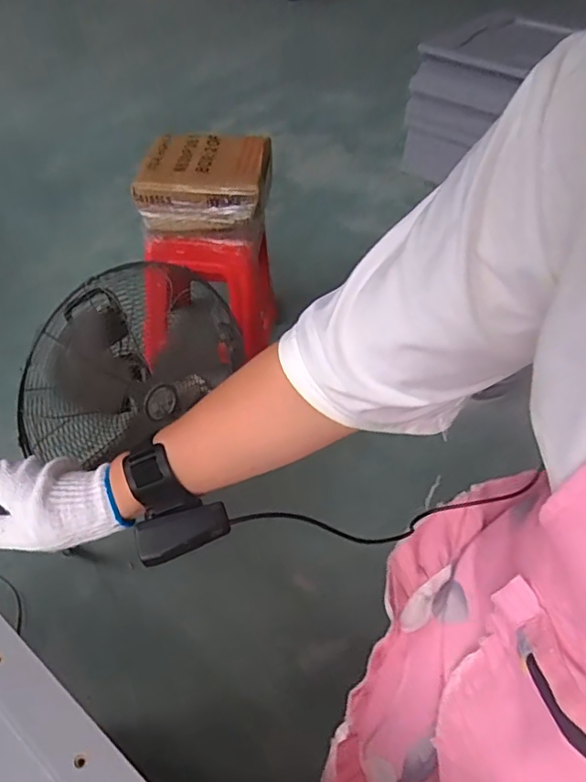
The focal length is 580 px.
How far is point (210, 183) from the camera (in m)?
1.354
